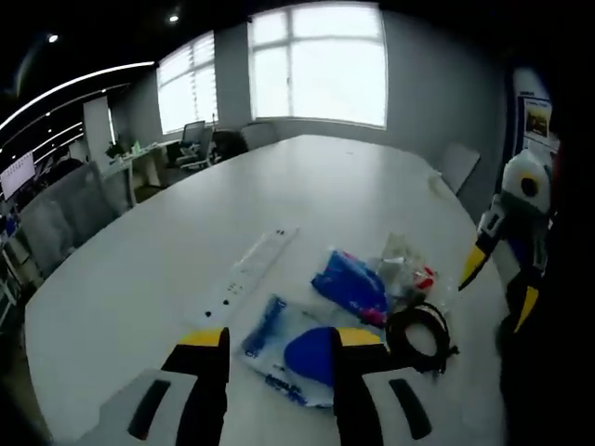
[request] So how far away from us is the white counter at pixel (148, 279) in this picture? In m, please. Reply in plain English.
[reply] Looking through the camera, the white counter at pixel (148, 279) is about 0.323 meters away.
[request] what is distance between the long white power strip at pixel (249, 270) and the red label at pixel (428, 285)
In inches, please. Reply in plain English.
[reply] The actual distance between the long white power strip at pixel (249, 270) and the red label at pixel (428, 285) is close to 11.7 inches.
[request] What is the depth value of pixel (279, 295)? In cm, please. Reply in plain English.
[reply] Seen from the camera, pixel (279, 295) lies at a depth of 29.5 centimeters.
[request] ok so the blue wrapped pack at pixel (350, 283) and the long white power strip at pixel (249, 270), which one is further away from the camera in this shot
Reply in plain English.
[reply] Between the blue wrapped pack at pixel (350, 283) and the long white power strip at pixel (249, 270), the object deeper in the scene is the long white power strip.
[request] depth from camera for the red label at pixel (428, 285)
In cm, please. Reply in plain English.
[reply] The distance from the camera to the red label at pixel (428, 285) is 24.0 centimeters.
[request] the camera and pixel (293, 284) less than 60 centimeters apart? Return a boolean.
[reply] true
